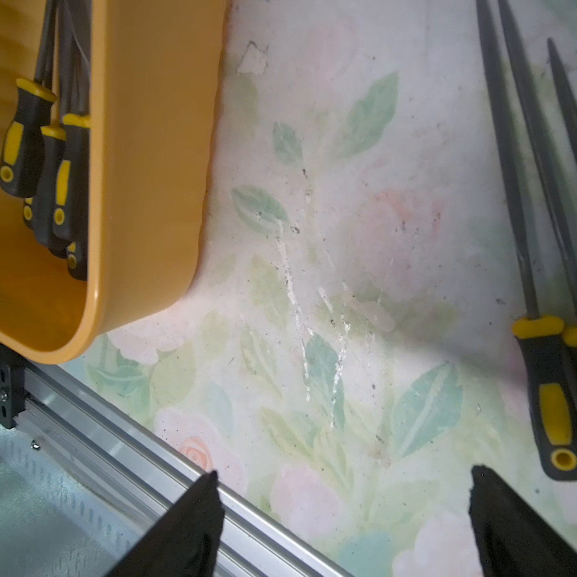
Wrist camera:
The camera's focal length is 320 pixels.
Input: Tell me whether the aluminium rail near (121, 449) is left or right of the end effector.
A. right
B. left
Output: B.
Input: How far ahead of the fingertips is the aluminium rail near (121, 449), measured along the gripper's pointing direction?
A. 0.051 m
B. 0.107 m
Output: B.
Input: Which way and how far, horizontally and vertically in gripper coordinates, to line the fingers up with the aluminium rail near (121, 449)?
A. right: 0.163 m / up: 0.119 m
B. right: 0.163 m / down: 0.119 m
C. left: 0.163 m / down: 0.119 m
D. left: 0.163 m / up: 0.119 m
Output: C.
